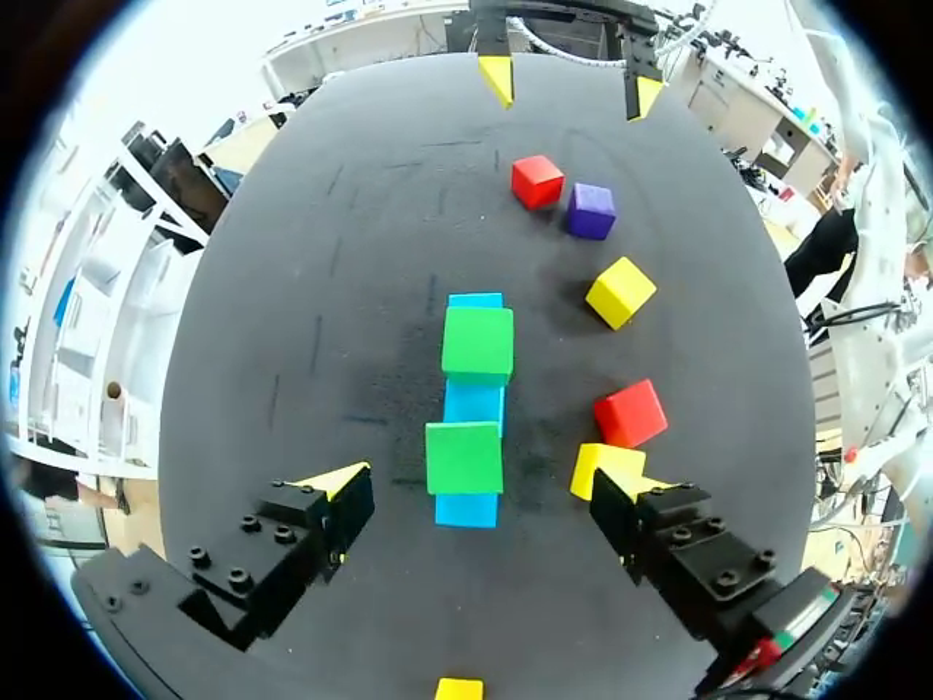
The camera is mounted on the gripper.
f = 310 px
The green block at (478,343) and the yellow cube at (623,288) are 0.102 metres apart.
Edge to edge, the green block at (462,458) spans 0.030 metres.
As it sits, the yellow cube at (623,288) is 0.031 metres tall.
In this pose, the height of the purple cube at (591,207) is 0.031 metres.
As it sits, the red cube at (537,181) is 0.030 metres tall.
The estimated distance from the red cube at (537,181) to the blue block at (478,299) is 0.110 metres.
